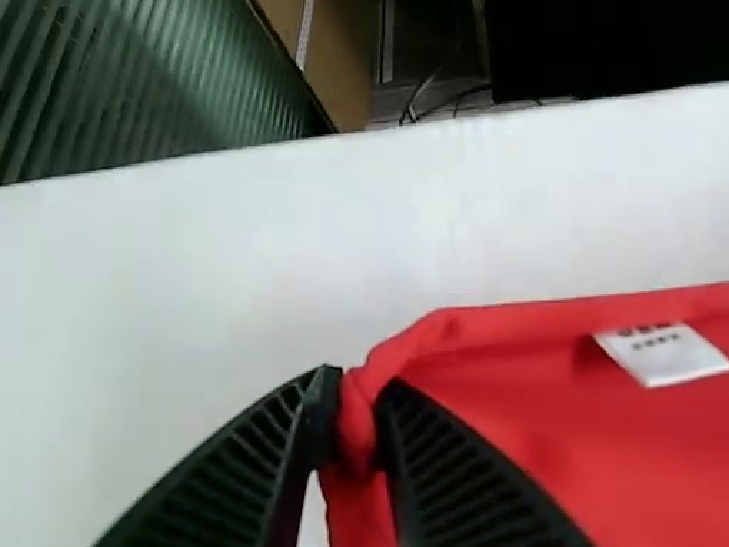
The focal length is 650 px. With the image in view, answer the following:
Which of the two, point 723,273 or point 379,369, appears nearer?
point 379,369

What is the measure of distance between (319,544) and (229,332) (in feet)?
0.303

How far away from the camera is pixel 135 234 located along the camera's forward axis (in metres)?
0.302

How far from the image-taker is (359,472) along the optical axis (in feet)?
0.413

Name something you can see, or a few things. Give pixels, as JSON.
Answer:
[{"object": "small white label", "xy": [662, 354]}]

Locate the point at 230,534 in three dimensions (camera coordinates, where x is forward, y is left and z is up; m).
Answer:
(0.086, 0.018, -0.035)

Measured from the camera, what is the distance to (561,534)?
8.4 centimetres

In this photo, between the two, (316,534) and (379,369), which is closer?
(379,369)

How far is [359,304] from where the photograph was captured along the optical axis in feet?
0.857

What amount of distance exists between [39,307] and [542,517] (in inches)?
10.81

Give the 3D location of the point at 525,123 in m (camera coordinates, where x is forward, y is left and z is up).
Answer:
(0.268, -0.066, 0.061)

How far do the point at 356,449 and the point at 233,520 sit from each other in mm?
38

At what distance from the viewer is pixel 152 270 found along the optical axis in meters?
0.293

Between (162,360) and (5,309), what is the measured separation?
88 mm

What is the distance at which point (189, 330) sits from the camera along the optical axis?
277 millimetres

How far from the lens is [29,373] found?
288 mm

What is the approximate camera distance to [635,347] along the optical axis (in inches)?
6.85
